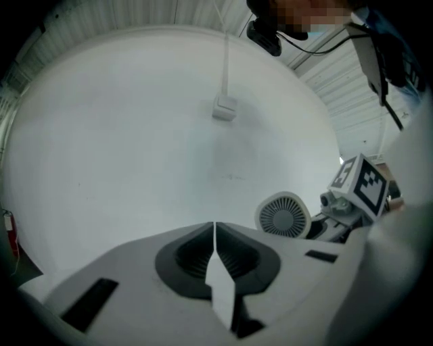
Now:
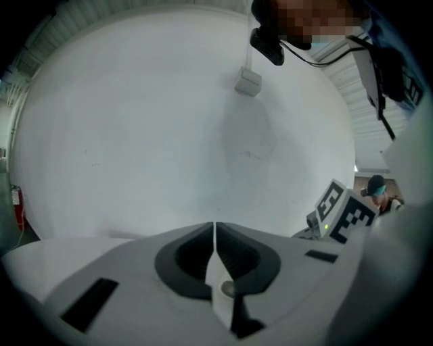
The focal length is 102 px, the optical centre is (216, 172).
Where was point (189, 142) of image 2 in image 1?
[175, 173]
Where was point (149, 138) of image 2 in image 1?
[139, 172]
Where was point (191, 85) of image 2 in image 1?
[172, 117]
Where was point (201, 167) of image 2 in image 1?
[188, 195]
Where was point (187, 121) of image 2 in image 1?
[171, 154]
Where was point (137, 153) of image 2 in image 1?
[128, 186]
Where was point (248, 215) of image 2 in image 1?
hidden
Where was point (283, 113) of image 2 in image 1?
[261, 130]
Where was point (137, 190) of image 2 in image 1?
[133, 221]
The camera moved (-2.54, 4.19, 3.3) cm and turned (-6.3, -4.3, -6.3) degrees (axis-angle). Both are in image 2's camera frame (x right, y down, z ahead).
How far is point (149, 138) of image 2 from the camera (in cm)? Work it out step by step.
In image 1: (139, 172)
Lens distortion: too large to triangulate
Estimated depth ≈ 25.4 cm
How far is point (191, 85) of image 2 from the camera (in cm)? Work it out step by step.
In image 1: (172, 117)
Lens distortion: too large to triangulate
Estimated depth ≈ 27.0 cm
